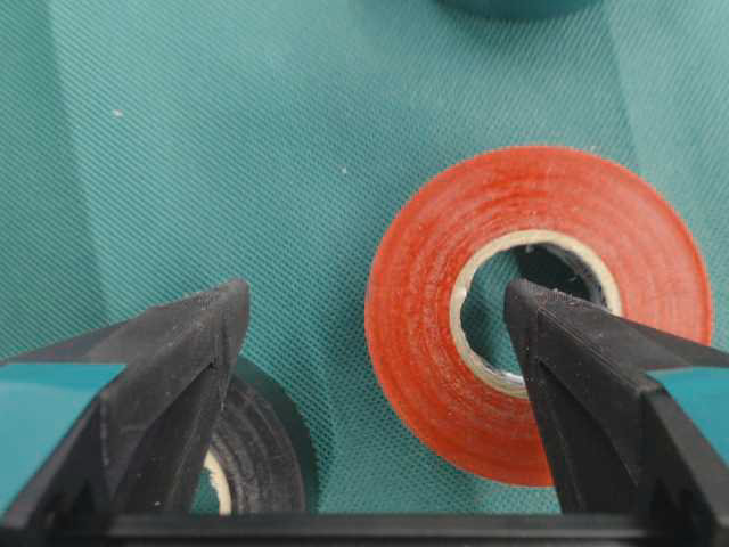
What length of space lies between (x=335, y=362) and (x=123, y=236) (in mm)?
62

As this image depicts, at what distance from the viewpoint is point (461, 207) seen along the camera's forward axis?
15.6 cm

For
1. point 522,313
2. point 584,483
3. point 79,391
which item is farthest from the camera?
point 522,313

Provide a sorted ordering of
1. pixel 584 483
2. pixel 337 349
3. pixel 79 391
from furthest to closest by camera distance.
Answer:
pixel 337 349 > pixel 584 483 > pixel 79 391

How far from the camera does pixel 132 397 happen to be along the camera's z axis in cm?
9.2

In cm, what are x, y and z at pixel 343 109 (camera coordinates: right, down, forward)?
(-0.3, -3.9, 17.9)

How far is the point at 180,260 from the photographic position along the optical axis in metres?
0.18

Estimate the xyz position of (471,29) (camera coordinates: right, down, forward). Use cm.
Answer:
(2.9, -5.8, 17.7)

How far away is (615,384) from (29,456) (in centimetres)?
7.0

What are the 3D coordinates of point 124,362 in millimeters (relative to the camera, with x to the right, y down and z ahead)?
(-29, 12, 93)

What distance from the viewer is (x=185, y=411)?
5.00 inches

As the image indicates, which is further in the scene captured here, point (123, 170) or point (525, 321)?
point (123, 170)

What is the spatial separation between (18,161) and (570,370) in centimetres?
14.7

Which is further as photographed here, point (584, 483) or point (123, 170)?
point (123, 170)

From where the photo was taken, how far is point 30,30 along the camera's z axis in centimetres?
18.8

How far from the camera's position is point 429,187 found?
156 millimetres

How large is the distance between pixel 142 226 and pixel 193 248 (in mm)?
14

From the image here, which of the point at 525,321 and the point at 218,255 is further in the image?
the point at 218,255

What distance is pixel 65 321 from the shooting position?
18.3 centimetres

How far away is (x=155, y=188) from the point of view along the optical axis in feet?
0.60

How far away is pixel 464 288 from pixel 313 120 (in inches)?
2.28

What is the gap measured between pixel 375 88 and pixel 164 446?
0.332 feet

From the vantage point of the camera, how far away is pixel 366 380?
0.18 meters
